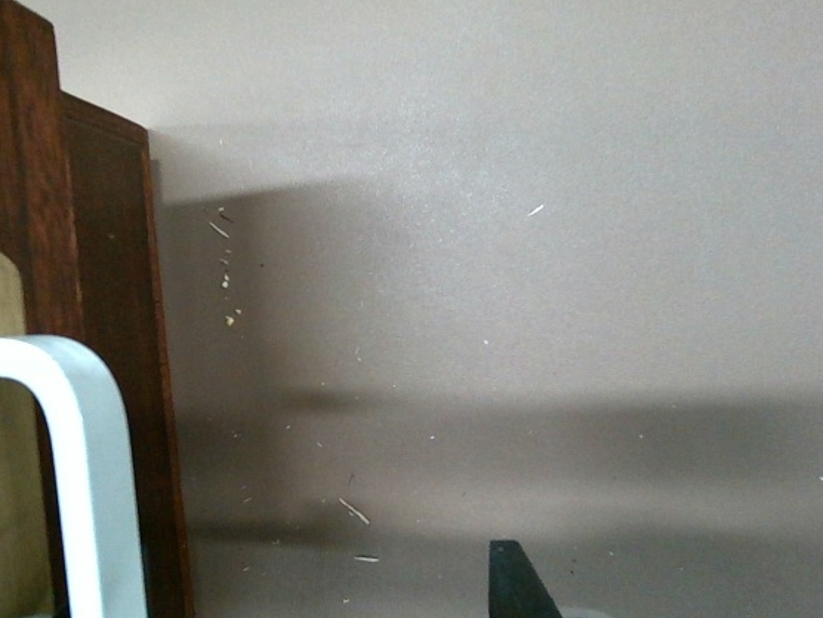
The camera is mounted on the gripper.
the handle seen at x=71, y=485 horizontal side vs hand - left
